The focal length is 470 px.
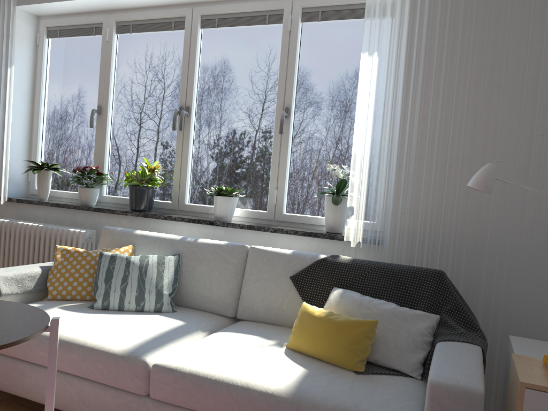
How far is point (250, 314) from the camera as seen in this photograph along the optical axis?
8.30ft

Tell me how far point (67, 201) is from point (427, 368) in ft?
10.1

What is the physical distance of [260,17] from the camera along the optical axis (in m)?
3.21

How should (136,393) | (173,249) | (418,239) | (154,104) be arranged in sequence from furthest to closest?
(154,104) > (173,249) > (418,239) > (136,393)

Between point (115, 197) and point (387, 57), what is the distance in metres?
2.24

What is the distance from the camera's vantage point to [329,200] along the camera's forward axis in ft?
9.27

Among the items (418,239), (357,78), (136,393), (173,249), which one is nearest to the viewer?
(136,393)

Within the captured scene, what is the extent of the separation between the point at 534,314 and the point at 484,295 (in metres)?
0.24

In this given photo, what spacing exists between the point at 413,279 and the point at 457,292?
22cm

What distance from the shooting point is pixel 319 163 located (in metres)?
3.07

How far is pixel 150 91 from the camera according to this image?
357 cm

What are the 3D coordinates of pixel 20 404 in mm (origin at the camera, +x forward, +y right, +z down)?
(2346, -1253, 942)

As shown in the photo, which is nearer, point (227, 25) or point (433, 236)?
point (433, 236)

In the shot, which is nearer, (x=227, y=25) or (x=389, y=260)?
(x=389, y=260)

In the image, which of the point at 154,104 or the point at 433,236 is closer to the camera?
the point at 433,236

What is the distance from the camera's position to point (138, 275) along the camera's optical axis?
254 centimetres

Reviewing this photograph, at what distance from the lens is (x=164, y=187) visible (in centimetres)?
353

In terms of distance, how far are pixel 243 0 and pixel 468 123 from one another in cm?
175

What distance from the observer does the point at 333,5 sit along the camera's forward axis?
3.00 meters

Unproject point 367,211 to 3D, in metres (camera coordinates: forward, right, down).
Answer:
(2.62, 0.52, -0.01)

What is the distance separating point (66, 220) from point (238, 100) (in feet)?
5.17

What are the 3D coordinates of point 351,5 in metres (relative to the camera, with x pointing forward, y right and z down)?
(2.96, 0.49, -1.30)

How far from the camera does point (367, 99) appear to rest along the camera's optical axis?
261 cm
